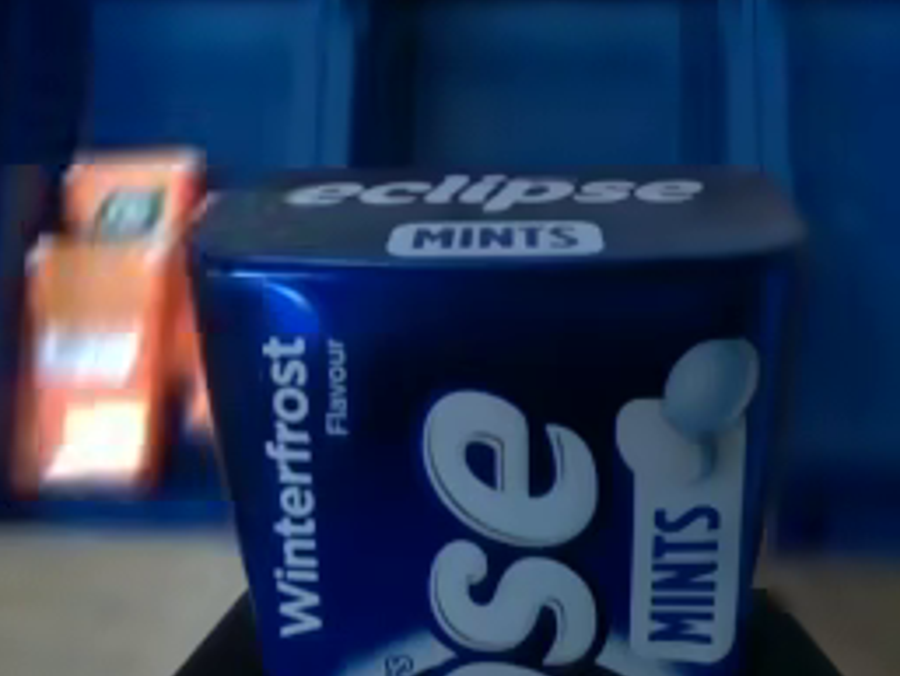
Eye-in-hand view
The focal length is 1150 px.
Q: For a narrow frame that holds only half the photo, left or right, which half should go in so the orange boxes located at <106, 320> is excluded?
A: right
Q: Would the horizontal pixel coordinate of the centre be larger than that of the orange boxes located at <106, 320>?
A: yes
